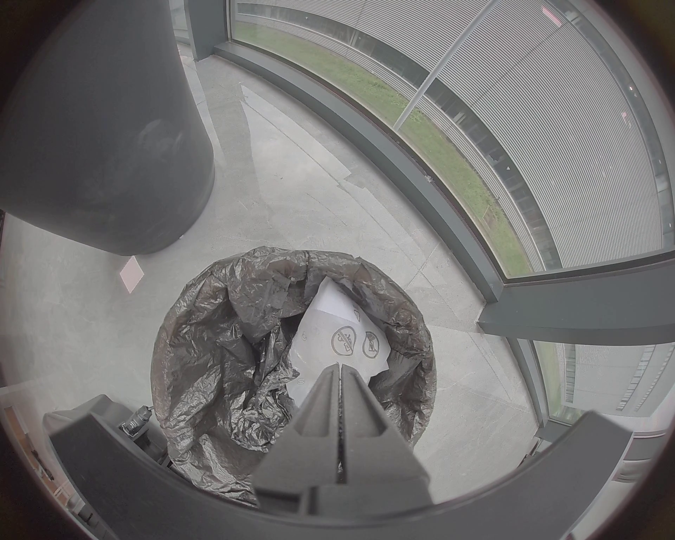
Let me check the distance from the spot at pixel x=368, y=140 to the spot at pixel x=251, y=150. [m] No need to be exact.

About 0.27m.

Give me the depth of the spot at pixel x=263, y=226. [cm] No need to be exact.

About 32cm.

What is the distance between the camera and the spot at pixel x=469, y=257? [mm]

About 398mm.

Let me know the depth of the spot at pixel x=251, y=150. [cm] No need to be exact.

About 34cm.

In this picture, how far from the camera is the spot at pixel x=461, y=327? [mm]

About 419mm.

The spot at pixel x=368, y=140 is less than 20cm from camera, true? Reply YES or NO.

NO.

